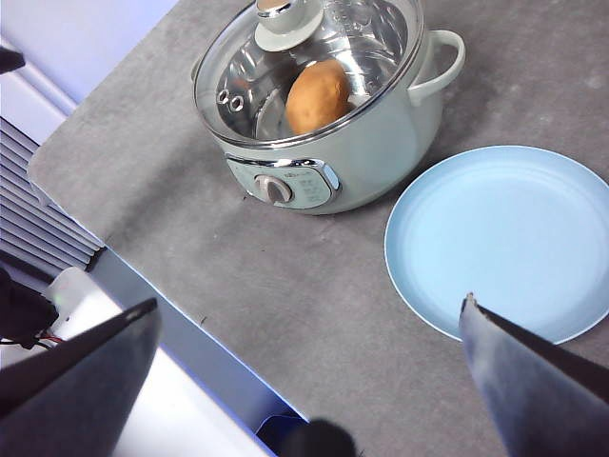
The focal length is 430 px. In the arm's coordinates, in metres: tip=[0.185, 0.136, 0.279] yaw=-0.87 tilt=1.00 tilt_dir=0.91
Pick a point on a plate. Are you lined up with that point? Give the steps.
Plate: at (501, 223)
Where the gripper would land, going straight down: (412, 439)
Gap right in the image: about 0.107 m
Gap up in the image: about 0.178 m
Image right, in the arm's axes = (cos(yaw), sin(yaw)) = (cos(-0.87), sin(-0.87)) = (0.645, -0.764)
Image up, in the arm's axes = (-sin(yaw), cos(yaw)) = (0.764, 0.645)
Move = gap right * image right + gap up * image up = 0.107 * (0.645, -0.764) + 0.178 * (0.764, 0.645) = (0.205, 0.033) m
Target = tip + move = (0.185, 0.136) + (0.205, 0.033) = (0.390, 0.169) m
Length of the move = sqrt(0.205^2 + 0.033^2) = 0.208 m
Lined up (within 0.02 m)? 0.208 >= 0.02, so no
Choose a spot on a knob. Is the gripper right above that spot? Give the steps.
Knob: at (276, 190)
Where the gripper would land, going straight down: (412, 439)
Gap right in the image: about -0.093 m
Gap up in the image: about 0.207 m
Image right, in the arm's axes = (cos(yaw), sin(yaw)) = (cos(-0.87), sin(-0.87)) = (0.645, -0.764)
Image up, in the arm's axes = (-sin(yaw), cos(yaw)) = (0.764, 0.645)
Move = gap right * image right + gap up * image up = -0.093 * (0.645, -0.764) + 0.207 * (0.764, 0.645) = (0.098, 0.205) m
Target = tip + move = (0.185, 0.136) + (0.098, 0.205) = (0.283, 0.341) m
Length of the move = sqrt(0.098^2 + 0.205^2) = 0.227 m
Lined up (within 0.02 m)? 0.227 >= 0.02, so no
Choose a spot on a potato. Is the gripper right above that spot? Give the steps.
Potato: at (318, 95)
Where the gripper would land, going straight down: (412, 439)
Gap right in the image: about -0.045 m
Gap up in the image: about 0.303 m
Image right, in the arm's axes = (cos(yaw), sin(yaw)) = (cos(-0.87), sin(-0.87)) = (0.645, -0.764)
Image up, in the arm's axes = (-sin(yaw), cos(yaw)) = (0.764, 0.645)
Move = gap right * image right + gap up * image up = -0.045 * (0.645, -0.764) + 0.303 * (0.764, 0.645) = (0.202, 0.230) m
Target = tip + move = (0.185, 0.136) + (0.202, 0.230) = (0.387, 0.366) m
Length of the move = sqrt(0.202^2 + 0.230^2) = 0.306 m
Lined up (within 0.02 m)? 0.306 >= 0.02, so no
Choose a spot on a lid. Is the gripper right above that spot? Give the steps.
Lid: at (244, 80)
Where the gripper would land, going straight down: (412, 439)
Gap right in the image: about -0.133 m
Gap up in the image: about 0.361 m
Image right, in the arm's axes = (cos(yaw), sin(yaw)) = (cos(-0.87), sin(-0.87)) = (0.645, -0.764)
Image up, in the arm's axes = (-sin(yaw), cos(yaw)) = (0.764, 0.645)
Move = gap right * image right + gap up * image up = -0.133 * (0.645, -0.764) + 0.361 * (0.764, 0.645) = (0.190, 0.334) m
Target = tip + move = (0.185, 0.136) + (0.190, 0.334) = (0.375, 0.470) m
Length of the move = sqrt(0.190^2 + 0.334^2) = 0.384 m
Lined up (within 0.02 m)? 0.384 >= 0.02, so no
